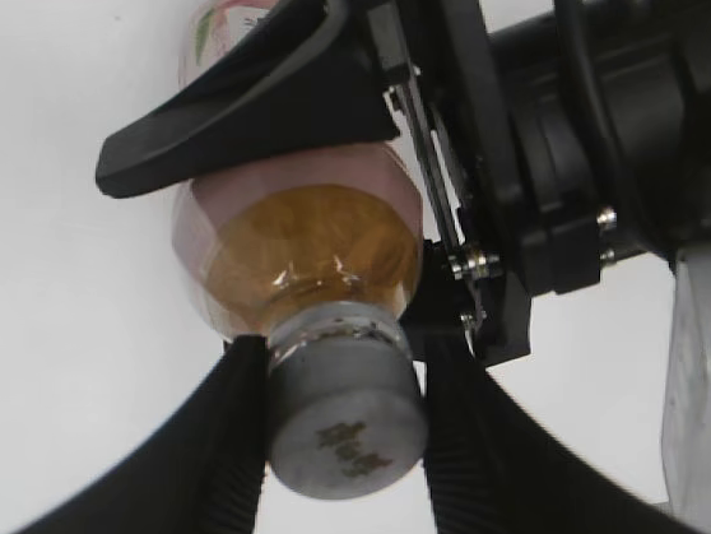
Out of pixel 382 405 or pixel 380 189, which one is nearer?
pixel 382 405

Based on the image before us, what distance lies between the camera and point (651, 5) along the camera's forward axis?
0.125 meters

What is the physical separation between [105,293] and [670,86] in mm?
290

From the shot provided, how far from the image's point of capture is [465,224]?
147mm

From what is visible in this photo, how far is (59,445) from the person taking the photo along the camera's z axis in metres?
0.376

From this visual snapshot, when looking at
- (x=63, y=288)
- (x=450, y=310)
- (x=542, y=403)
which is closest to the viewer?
(x=450, y=310)

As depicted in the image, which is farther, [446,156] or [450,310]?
[450,310]

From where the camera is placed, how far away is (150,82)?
28.1cm

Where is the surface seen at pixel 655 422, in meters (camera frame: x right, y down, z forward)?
(0.245, 0.127, 0.518)

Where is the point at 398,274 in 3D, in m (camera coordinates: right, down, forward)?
(0.009, 0.002, 0.134)

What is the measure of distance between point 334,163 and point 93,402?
0.297 meters

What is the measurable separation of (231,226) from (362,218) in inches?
1.05

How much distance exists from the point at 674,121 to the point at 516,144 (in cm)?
2.9

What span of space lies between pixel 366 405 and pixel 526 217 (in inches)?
2.05

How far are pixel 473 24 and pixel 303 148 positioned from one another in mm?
40

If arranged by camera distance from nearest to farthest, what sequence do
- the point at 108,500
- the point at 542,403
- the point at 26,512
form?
1. the point at 108,500
2. the point at 26,512
3. the point at 542,403

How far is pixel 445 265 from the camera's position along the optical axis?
17.7 centimetres

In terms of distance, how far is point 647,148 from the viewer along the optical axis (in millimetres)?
120

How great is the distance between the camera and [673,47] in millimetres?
119

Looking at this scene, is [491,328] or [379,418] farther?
[491,328]

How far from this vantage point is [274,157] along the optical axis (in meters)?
0.128

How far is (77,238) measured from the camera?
1.019 ft

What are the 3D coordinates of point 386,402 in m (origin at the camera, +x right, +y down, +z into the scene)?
(0.005, 0.021, 0.096)
